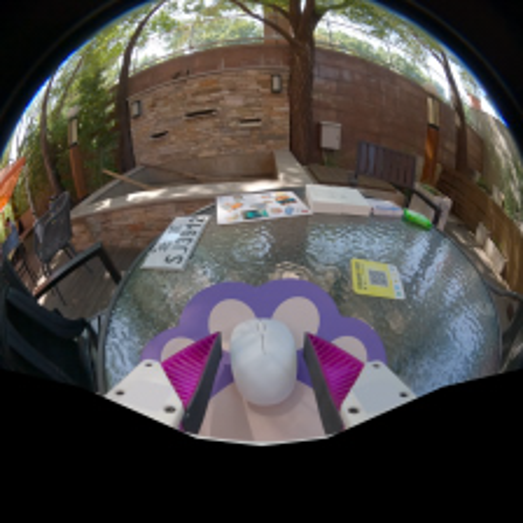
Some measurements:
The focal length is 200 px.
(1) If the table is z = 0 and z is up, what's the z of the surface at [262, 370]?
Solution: 4.8 cm
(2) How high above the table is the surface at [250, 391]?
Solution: 3.4 cm
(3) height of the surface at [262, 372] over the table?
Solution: 4.7 cm
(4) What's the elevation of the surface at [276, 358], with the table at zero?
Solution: 5.0 cm
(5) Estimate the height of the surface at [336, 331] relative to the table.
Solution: 0.0 cm
